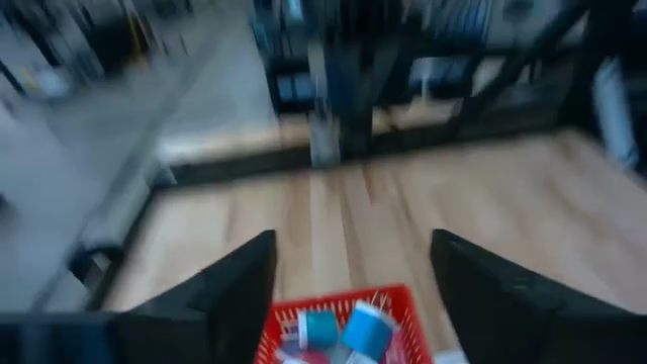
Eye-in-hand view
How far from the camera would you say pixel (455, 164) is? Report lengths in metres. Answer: 0.498 meters
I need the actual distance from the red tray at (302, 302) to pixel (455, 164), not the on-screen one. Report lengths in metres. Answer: 0.324 meters
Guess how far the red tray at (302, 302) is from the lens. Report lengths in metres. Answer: 0.305 meters
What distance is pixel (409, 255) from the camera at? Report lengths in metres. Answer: 0.392 meters
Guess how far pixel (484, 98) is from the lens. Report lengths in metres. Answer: 0.501 meters
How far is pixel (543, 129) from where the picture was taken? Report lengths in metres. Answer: 0.529 meters
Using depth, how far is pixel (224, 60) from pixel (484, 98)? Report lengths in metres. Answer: 3.263 meters
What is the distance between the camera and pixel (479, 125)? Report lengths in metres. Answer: 0.535 meters
